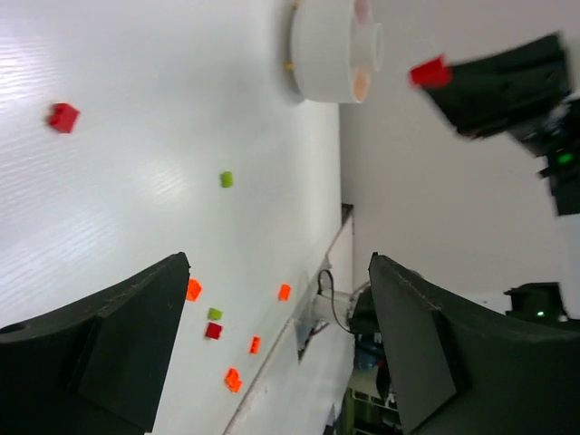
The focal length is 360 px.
<question>What's the distance to the spot at (x=507, y=161) from the camera position, in centimetres? Roughly is fine. Say it as you would aloud.</question>
<answer>seventy-five centimetres</answer>
<question>Estimate depth: the spot at (x=231, y=178). Answer in centimetres. Roughly is fine. Say it as you would aloud.</question>
<answer>forty centimetres</answer>
<question>please estimate depth for the spot at (x=170, y=189)
Answer in centimetres. Roughly is fine. Say it as you would aloud.</question>
<answer>thirty-two centimetres</answer>
<question>how far away is the spot at (x=231, y=178) from the spot at (x=170, y=189)
Answer in centimetres. Roughly is fine. Say it as you would aloud.</question>
<answer>nine centimetres</answer>
<question>checking depth order, the spot at (x=428, y=307) or the spot at (x=178, y=24) nearer the camera?</question>
<answer>the spot at (x=428, y=307)</answer>
